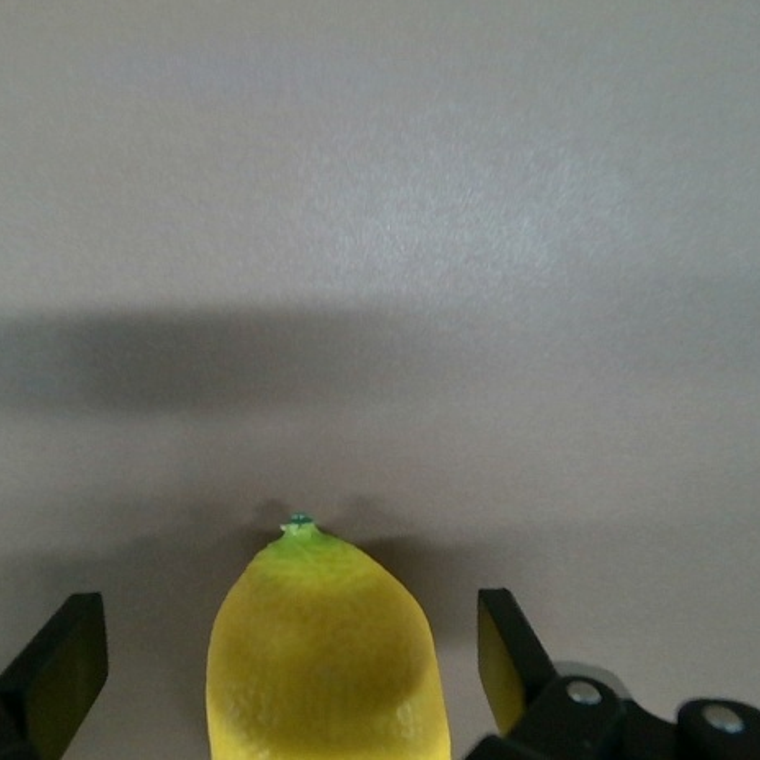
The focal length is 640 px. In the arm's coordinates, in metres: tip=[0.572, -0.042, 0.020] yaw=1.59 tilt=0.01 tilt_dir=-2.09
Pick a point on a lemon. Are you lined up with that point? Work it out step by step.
Lemon: pixel (323, 660)
Where the gripper would land: (293, 600)
Gap right in the picture: about 0.008 m
Gap up in the picture: about 0.000 m
Picture right, in the arm's axes = (cos(yaw), sin(yaw)) = (cos(1.59), sin(1.59)) = (-0.019, 1.000)
Picture up, in the arm's axes = (-sin(yaw), cos(yaw)) = (-1.000, -0.019)
Move = gap right * picture right + gap up * picture up = 0.008 * (-0.019, 1.000) + 0.000 * (-1.000, -0.019) = (0.000, 0.008) m
Target = tip + move = (0.572, -0.042) + (0.000, 0.008) = (0.572, -0.034) m
Distance to move = sqrt(0.000^2 + 0.008^2) = 0.008 m
Lined up (within 0.02 m)? 0.008 < 0.02, so yes
